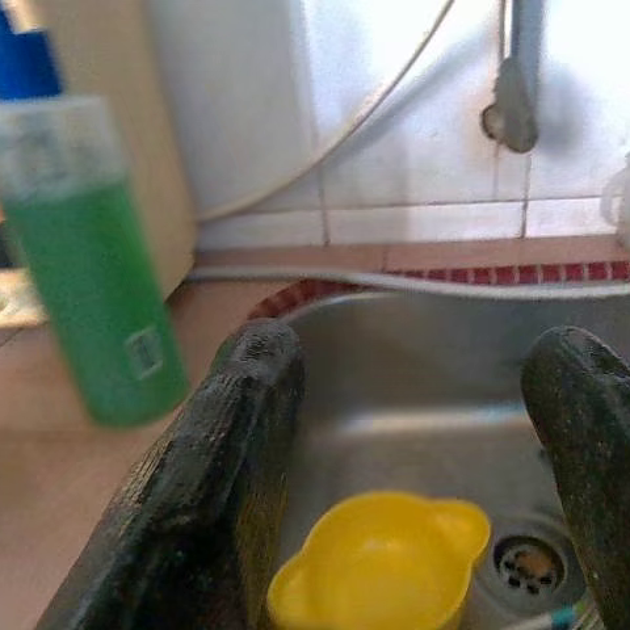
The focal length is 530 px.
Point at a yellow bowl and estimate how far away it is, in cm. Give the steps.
Pixel: (379, 563)
Edge pixels: (289, 560), (479, 560)
Span in pixels = 479 − 289 = 190 px
True span ≈ 11.7 cm
Depth = focal length × true span / span in pixels = 530 × 11.7 / 190 = 32.6 cm
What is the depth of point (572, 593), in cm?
36.1
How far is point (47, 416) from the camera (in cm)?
30.7
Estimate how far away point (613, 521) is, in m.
0.071
